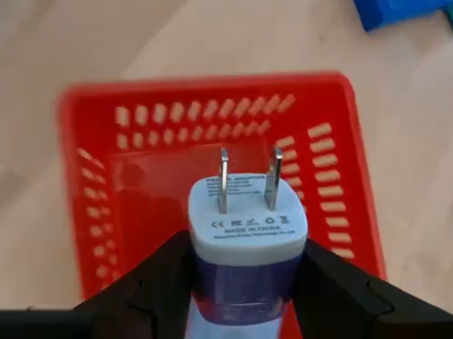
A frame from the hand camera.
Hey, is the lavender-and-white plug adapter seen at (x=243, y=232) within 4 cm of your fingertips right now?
yep
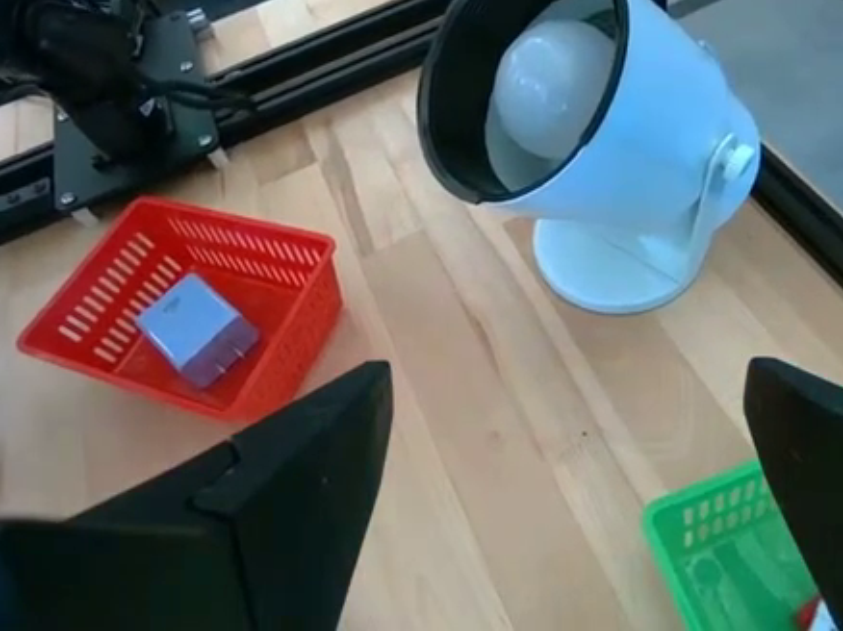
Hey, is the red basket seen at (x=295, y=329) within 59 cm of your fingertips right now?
yep
